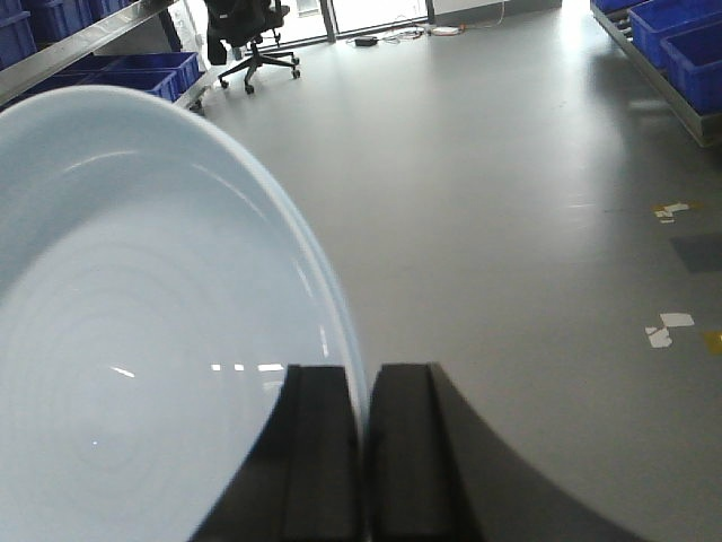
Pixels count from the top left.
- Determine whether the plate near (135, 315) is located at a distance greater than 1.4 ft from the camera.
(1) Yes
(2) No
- 2
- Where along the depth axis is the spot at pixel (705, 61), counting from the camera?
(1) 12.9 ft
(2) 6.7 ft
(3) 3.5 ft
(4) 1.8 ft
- 2
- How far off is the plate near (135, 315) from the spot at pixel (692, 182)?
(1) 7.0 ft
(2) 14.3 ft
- 1
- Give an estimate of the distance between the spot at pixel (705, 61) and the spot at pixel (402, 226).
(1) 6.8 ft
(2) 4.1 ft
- 2
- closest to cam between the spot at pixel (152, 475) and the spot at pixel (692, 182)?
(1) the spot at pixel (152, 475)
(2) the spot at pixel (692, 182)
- 1
